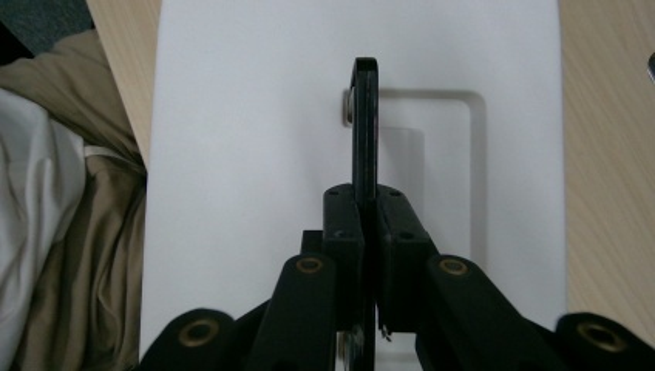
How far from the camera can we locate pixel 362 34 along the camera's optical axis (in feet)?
0.590

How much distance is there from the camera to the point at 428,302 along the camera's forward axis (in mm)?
71

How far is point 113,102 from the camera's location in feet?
1.327

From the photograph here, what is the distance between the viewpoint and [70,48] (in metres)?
0.409

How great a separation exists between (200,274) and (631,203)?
38.9cm

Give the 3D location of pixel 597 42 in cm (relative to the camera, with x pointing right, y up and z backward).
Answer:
(27.7, 14.6, -34.2)

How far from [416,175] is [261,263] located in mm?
94

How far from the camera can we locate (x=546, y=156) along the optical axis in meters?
0.175

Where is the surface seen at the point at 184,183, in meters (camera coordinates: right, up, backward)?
(-0.076, 0.001, -0.179)

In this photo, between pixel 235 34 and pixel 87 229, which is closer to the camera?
pixel 235 34

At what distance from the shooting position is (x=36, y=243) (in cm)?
32.7

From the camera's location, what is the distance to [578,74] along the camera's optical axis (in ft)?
1.105

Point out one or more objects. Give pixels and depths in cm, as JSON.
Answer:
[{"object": "lid", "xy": [247, 116], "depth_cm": 18.1}, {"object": "thin handle", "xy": [365, 122], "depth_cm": 9.4}]

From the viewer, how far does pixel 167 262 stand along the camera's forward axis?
0.178 m

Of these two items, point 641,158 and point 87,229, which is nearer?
point 641,158

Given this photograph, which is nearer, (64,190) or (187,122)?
(187,122)

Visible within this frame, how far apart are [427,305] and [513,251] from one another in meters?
0.125

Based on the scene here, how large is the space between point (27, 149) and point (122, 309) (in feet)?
0.643
